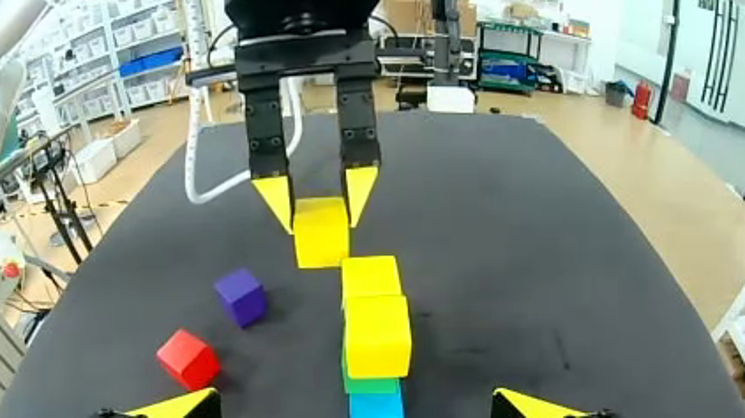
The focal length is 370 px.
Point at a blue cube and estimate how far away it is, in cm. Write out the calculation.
Location: (242, 295)
Edge pixels: (230, 273), (258, 320)
Span in pixels = √((258 - 230)² + (320 - 273)²) = 55 px
Physical span ≈ 4.4 cm
Distance from the camera = focal length × physical span / span in pixels = 370 × 4.4 / 55 = 29.6 cm
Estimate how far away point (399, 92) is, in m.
3.01
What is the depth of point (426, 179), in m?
0.46
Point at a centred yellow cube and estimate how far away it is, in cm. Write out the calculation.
Location: (320, 224)
Edge pixels: (321, 198), (321, 267)
Span in pixels = 267 - 198 = 69 px
Physical span ≈ 4.1 cm
Distance from the camera = focal length × physical span / span in pixels = 370 × 4.1 / 69 = 22.0 cm
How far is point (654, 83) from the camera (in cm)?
321.5
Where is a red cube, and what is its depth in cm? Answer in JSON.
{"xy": [188, 357], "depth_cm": 22.8}
